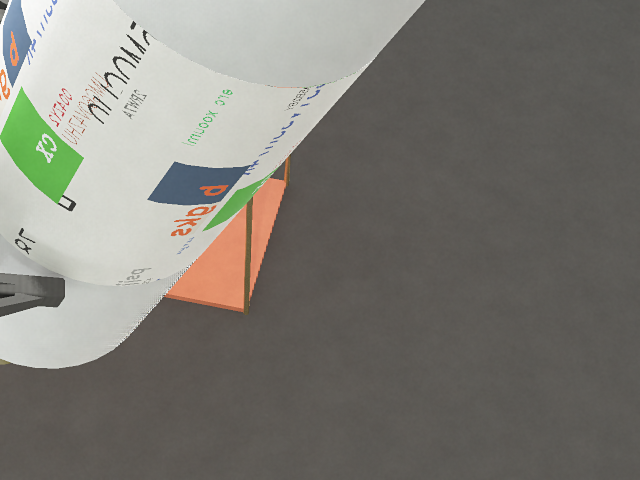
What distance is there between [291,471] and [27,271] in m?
1.196

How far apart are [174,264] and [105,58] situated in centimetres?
10.0

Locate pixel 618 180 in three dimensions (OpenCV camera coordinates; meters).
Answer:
(0.545, -0.109, 1.950)

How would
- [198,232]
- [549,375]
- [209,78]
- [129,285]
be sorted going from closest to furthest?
[209,78] < [198,232] < [129,285] < [549,375]

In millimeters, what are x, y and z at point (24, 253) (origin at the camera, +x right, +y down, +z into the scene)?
(-89, 4, 320)

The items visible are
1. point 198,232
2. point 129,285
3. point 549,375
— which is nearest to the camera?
point 198,232

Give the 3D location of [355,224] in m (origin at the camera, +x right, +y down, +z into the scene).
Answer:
(0.061, -0.026, 1.824)

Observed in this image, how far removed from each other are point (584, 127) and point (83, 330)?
71.03 inches

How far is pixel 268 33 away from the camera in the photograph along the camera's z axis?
22.3 centimetres

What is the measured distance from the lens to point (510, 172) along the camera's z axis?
76.56 inches

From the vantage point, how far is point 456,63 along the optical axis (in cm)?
216.2

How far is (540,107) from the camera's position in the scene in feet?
6.832

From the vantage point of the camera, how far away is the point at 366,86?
2090 mm

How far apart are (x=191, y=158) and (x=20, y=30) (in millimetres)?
54

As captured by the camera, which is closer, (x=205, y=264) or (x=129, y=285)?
(x=129, y=285)

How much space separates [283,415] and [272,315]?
0.188 metres

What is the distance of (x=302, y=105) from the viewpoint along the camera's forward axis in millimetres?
254

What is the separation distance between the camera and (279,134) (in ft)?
0.871

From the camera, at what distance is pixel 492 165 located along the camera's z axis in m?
1.954

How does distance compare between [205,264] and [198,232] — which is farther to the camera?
[205,264]

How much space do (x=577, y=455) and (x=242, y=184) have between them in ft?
4.409

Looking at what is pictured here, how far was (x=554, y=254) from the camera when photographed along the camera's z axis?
1808 millimetres
